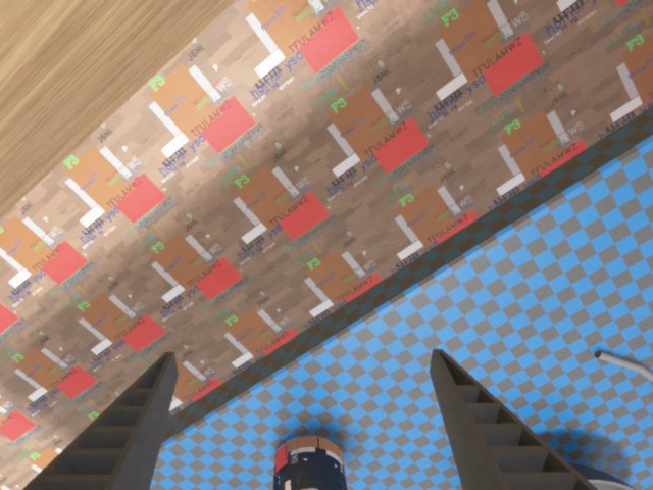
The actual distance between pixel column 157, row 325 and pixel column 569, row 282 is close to 1042 mm.
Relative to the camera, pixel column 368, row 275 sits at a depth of 1125 mm.
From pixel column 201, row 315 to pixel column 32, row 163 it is 561 mm.
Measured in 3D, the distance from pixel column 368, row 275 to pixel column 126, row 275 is 590 mm.
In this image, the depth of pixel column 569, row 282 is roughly 302 mm.
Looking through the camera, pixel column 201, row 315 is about 1141 mm away.
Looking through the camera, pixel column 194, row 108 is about 927 mm away.
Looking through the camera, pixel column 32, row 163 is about 699 mm away.
